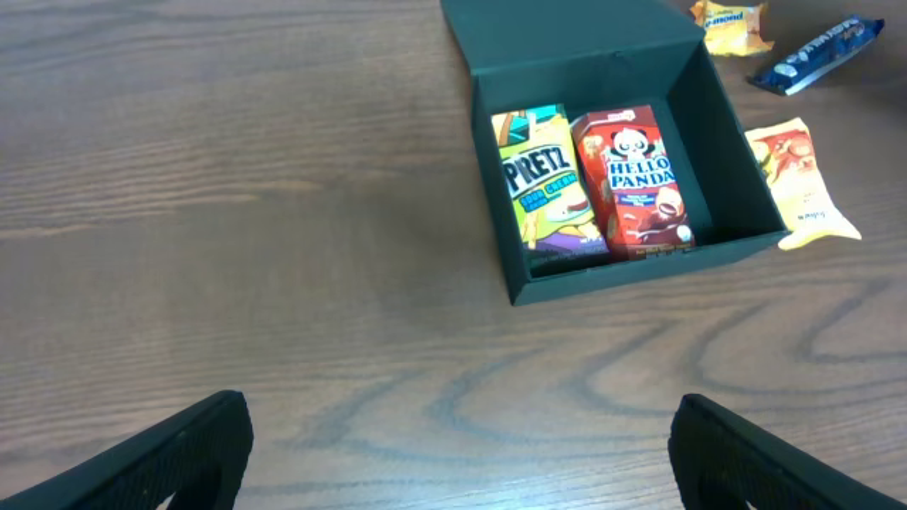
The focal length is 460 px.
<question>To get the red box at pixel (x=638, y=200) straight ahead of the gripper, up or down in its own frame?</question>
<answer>Down.</answer>
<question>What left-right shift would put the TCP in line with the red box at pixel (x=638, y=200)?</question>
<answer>145 mm to the right.</answer>
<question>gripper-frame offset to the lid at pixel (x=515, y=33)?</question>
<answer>51 mm to the right; 70 mm up; 384 mm forward.</answer>
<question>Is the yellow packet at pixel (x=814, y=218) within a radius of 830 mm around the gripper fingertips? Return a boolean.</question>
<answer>True</answer>
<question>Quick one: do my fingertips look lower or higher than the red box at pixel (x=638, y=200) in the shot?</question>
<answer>Lower.</answer>
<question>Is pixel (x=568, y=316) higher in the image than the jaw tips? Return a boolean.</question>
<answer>True.</answer>
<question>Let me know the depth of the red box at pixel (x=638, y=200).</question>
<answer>368 mm.</answer>
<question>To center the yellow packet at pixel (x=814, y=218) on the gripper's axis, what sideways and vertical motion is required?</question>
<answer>302 mm to the right; 70 mm down.</answer>
